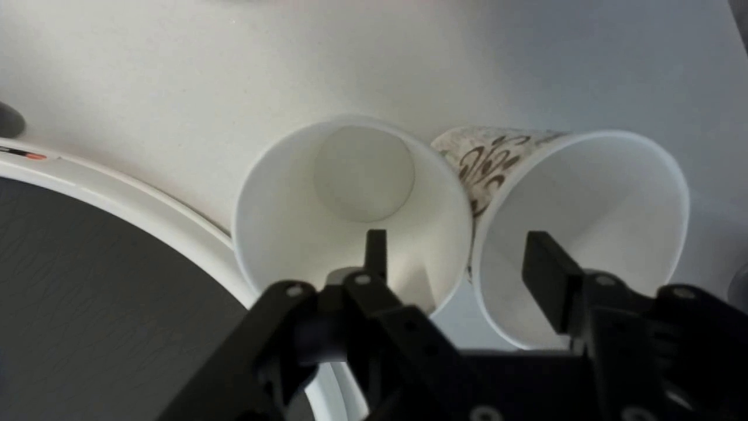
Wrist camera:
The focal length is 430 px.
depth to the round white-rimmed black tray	265 mm.
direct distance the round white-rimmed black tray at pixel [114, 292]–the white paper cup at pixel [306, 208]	136 mm.
